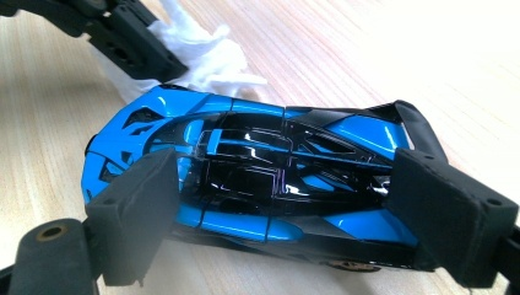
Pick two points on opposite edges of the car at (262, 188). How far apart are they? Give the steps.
Physical size ≈ 6.2 cm
Endpoints: (258, 252), (269, 105)
Size in pixels = sqrt((269 - 258)^2 + (252 - 105)^2) = 147 px
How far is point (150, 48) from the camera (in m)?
0.123
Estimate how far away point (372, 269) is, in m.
0.104
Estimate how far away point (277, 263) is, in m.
0.112
